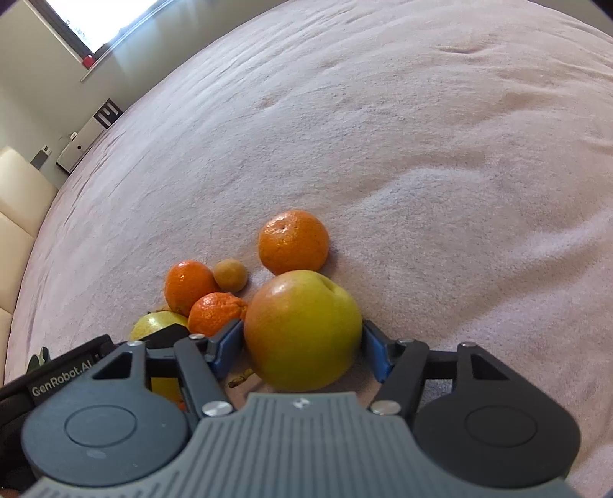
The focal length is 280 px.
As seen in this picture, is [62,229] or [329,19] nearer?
[329,19]

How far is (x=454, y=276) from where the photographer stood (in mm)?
147

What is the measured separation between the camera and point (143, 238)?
33.1cm

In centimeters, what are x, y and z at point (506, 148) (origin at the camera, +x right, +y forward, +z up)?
(15.2, 16.3, 8.2)

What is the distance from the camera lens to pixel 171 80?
0.907 metres

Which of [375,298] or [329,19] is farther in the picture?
[329,19]

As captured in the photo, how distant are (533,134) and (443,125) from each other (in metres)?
0.080

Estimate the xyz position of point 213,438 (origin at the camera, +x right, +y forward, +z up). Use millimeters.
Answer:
(-17, 46, -35)

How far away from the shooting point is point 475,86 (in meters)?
0.204

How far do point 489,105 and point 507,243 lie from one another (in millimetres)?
141

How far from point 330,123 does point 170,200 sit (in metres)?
0.222

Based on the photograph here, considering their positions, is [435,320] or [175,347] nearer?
[175,347]

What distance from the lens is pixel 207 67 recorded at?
0.695 meters

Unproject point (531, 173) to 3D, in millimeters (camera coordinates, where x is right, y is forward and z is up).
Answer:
(160, 146, 59)

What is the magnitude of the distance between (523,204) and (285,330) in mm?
165

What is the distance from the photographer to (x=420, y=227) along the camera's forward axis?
0.557ft

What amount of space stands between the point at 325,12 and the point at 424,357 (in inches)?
32.38

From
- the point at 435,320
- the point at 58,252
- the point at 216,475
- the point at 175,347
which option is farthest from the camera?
the point at 58,252

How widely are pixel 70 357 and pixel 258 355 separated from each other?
0.283ft

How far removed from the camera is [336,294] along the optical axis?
0.403 ft

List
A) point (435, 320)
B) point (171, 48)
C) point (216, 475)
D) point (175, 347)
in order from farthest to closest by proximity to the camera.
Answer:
point (171, 48) → point (435, 320) → point (175, 347) → point (216, 475)

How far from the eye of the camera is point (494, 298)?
0.131 meters

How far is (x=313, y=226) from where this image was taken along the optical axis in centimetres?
17.8
